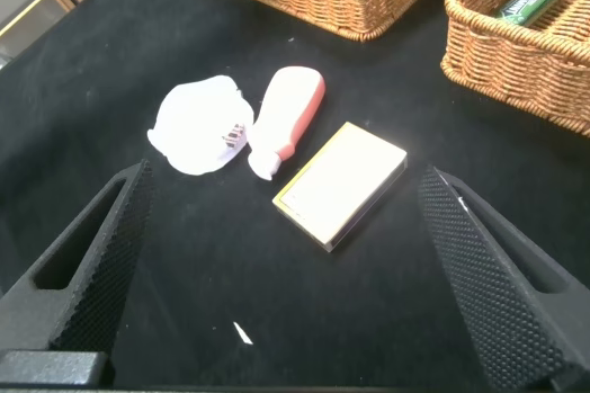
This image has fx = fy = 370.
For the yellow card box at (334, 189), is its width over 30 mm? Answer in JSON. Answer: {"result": true}
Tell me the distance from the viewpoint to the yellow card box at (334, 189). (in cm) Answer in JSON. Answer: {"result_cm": 28.8}
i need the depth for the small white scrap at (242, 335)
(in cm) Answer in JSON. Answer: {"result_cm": 27.8}
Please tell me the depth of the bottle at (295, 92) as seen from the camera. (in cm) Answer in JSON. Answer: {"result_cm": 33.8}
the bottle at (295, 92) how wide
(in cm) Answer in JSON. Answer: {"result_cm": 4.6}
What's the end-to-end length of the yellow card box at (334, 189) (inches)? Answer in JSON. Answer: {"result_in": 3.8}
